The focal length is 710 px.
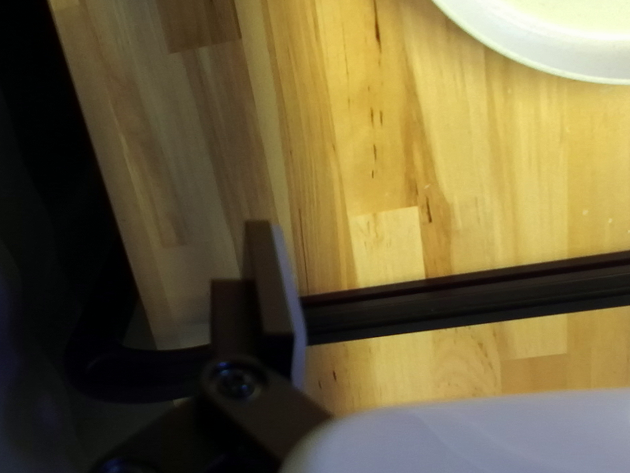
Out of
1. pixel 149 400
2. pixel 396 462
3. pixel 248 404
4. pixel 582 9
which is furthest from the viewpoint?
pixel 149 400

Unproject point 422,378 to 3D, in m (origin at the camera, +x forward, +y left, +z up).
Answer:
(0.420, -0.060, -0.081)

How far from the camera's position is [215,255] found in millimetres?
376

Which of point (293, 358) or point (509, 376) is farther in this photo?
point (509, 376)

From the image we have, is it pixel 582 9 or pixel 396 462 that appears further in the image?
pixel 582 9

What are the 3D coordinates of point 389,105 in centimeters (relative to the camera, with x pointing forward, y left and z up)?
(34.6, -3.3, 6.1)

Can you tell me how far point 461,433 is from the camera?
0.079m

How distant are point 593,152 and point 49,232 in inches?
13.34

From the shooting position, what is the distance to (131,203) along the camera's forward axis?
1.178 ft

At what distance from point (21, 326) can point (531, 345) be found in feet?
1.009

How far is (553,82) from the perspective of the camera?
34.7 centimetres

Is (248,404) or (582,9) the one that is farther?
(582,9)

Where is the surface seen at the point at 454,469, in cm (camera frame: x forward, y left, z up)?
(7.4, -1.4, -2.3)

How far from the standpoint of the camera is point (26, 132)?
452mm

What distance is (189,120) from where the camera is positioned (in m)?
0.342

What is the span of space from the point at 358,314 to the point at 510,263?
81 millimetres

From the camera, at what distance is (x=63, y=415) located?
47.5 centimetres

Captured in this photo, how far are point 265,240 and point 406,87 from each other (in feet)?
0.744

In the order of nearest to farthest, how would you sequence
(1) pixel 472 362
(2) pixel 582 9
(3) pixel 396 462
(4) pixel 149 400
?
(3) pixel 396 462 < (2) pixel 582 9 < (4) pixel 149 400 < (1) pixel 472 362

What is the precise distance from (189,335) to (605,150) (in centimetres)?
22.9

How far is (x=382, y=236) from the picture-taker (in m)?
0.377

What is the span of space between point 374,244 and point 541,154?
88 mm

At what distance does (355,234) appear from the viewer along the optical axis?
37.5cm
